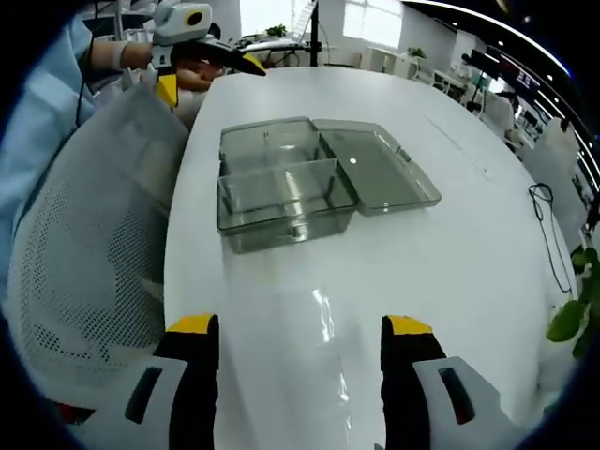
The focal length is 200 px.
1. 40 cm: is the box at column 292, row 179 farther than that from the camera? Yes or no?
No.
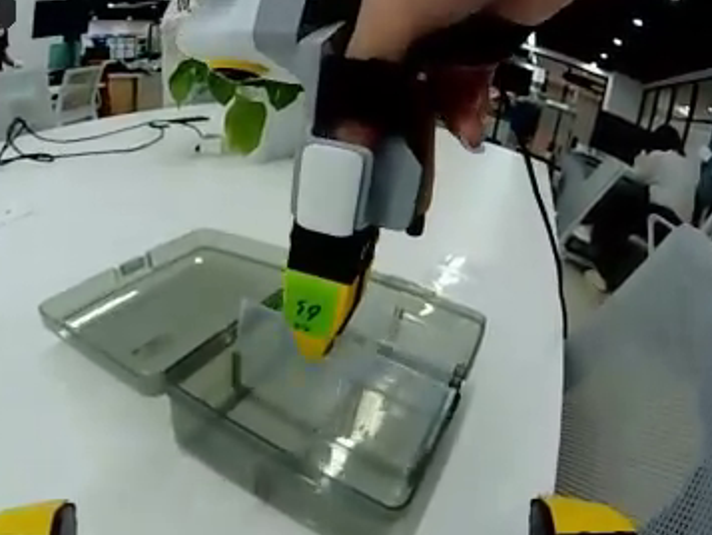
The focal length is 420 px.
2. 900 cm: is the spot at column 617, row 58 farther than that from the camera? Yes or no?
No.
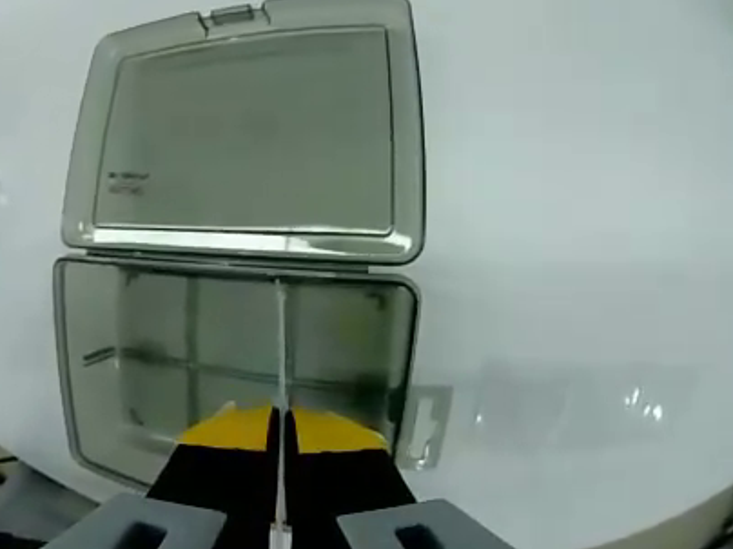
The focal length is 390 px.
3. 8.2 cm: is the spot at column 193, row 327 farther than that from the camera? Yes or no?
Yes.
